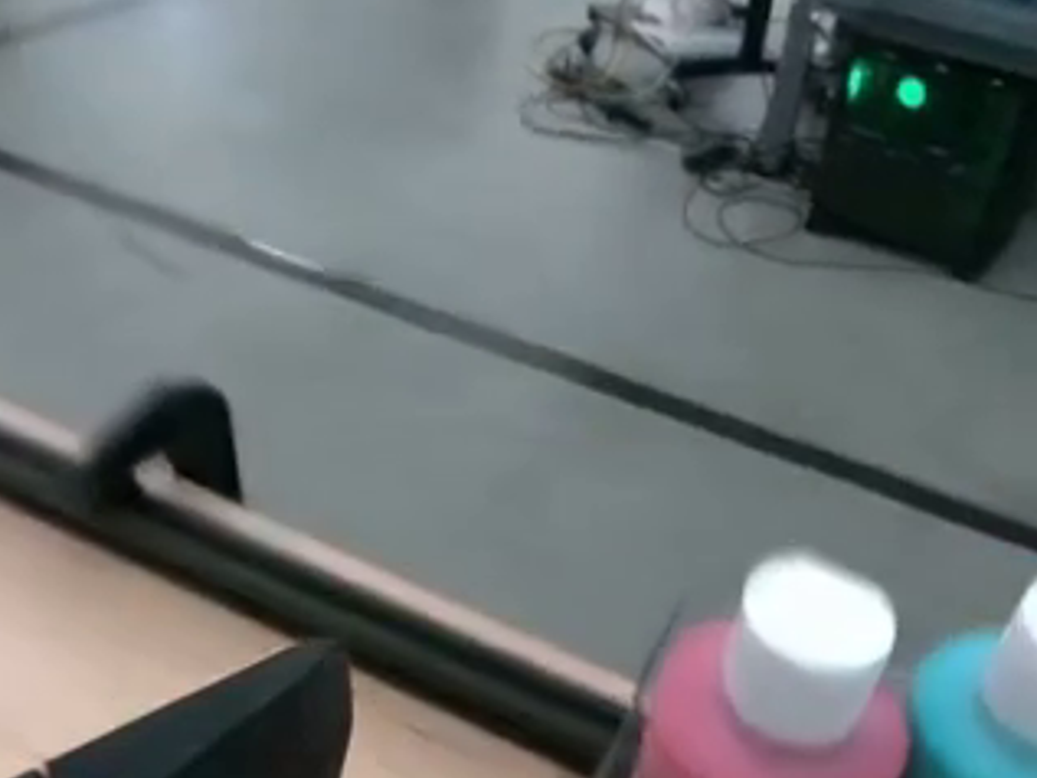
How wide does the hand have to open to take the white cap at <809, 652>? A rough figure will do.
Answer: 1 inch
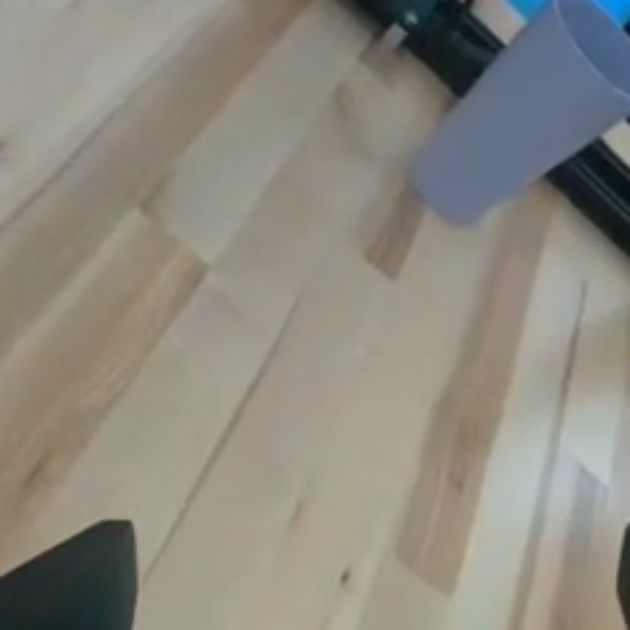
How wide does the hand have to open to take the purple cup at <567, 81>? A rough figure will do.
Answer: 3 inches
